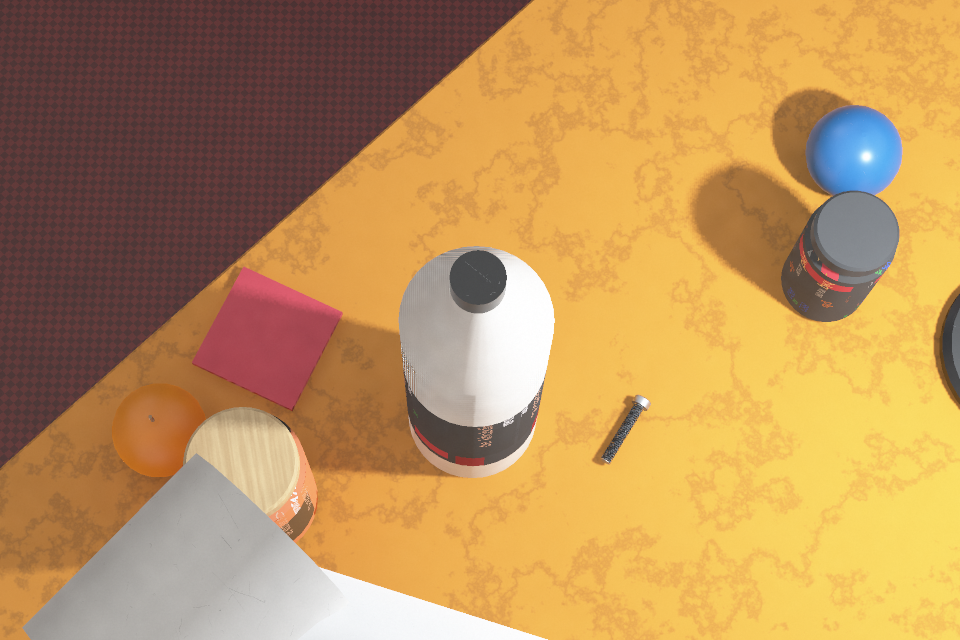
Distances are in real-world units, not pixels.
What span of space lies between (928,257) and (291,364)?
45.6 cm

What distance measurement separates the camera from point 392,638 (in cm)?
72.5

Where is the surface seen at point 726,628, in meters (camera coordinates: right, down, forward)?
(0.164, 0.206, 1.192)

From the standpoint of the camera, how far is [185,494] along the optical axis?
69.9cm

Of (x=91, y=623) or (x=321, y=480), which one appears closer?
(x=91, y=623)

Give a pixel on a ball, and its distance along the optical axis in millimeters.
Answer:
(854, 151), 1221 millimeters

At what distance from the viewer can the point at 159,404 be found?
1.17 m

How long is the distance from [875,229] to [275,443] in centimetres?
40.7

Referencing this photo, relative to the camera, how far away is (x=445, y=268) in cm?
98.1

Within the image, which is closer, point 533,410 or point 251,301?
point 533,410

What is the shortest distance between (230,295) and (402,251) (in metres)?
0.12

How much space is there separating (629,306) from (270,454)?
0.30m

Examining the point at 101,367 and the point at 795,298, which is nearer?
the point at 795,298

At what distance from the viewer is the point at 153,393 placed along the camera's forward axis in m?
1.18

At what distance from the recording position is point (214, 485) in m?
0.70

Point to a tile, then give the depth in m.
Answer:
(267, 338), 1.239 m

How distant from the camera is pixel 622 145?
1289 mm

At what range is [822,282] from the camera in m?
1.18

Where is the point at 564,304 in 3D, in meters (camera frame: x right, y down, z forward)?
(0.059, -0.011, 1.254)
